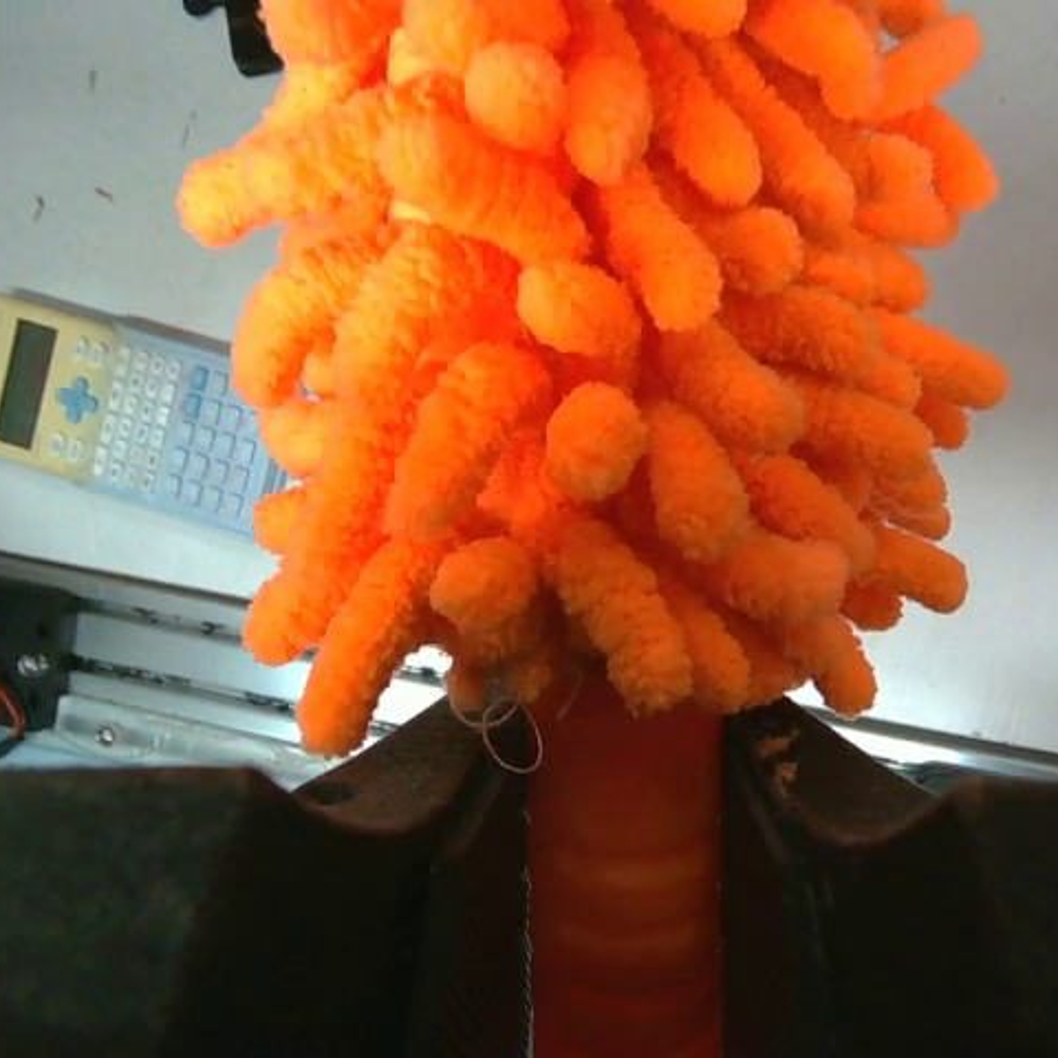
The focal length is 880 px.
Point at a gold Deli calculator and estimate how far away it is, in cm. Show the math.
Location: (120, 406)
Edge pixels: (109, 492), (156, 325)
Size in the image = √((156 - 109)² + (492 - 325)²) = 173 px
Actual size ≈ 8.3 cm
Depth = focal length · actual size / size in the image = 880 · 8.3 / 173 = 42.2 cm
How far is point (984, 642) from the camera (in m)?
0.377
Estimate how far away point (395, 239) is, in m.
0.085
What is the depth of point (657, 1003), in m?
0.105
